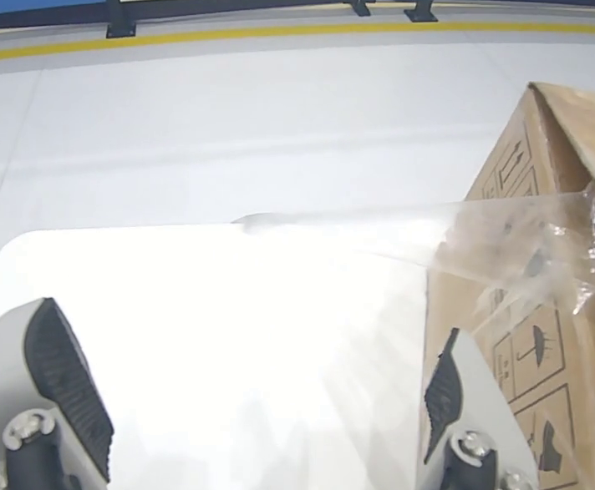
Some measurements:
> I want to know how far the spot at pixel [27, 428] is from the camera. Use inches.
Roughly 2.6 in
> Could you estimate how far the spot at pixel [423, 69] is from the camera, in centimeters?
Roughly 189.9 cm
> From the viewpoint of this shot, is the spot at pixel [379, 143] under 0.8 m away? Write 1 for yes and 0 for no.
0
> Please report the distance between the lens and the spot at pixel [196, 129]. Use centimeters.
Roughly 151.0 cm
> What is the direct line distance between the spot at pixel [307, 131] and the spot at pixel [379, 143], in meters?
Roughly 0.263 m
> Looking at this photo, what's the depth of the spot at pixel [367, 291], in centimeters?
Roughly 34.0 cm
